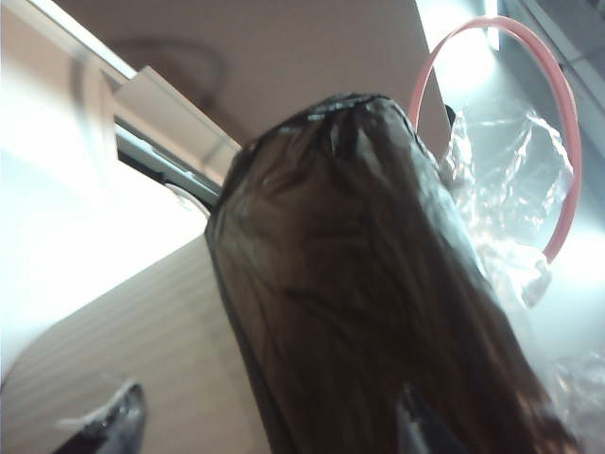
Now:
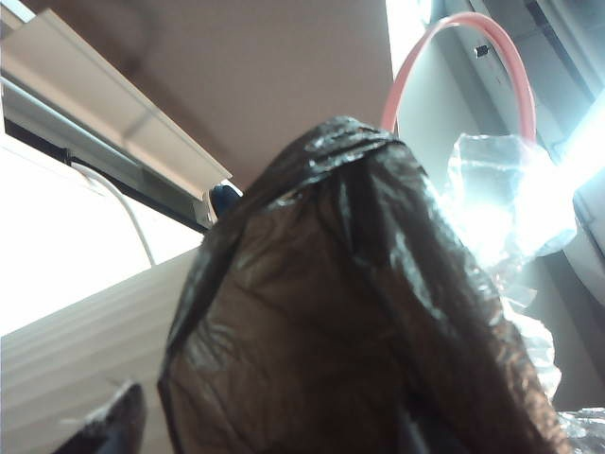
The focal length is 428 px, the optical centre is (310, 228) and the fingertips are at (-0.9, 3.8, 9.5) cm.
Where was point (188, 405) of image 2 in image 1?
[226, 258]
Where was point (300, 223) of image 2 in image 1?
[302, 147]
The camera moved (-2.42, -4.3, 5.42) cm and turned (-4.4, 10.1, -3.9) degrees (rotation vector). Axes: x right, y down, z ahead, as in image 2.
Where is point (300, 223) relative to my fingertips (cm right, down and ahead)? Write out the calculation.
Same point in image 1: (302, 147)
Lens distortion: small
Without the rotation = (302, 147) rotated by (4.4, -10.1, 3.9) degrees = (232, 108)
Shift in y = 108 - 223 = -115 px
Pixels from centre = 108 - 228 = -120 px
Depth = (focal length * move down - pixels from centre * move ahead) / shift = (428 * (-4.3) - (-120) * 5.42) / (-115) = (-1840.4 - (-650.4)) / (-115) = -1190 / (-115) = 10.3 cm
Right of the camera = (x - centre x) * depth / focal length = (300 - 310) * 10.3 / 428 = -0.2 cm
Down from the camera = (y - centre y) * depth / focal length = (223 - 228) * 10.3 / 428 = -0.1 cm
From the fingertips = (right, down, depth) - fingertips = (-0.2, -0.1, 10.3) - (-0.9, 3.8, 9.5) = (0.7, -3.9, 0.8) cm
Between the fingers? no
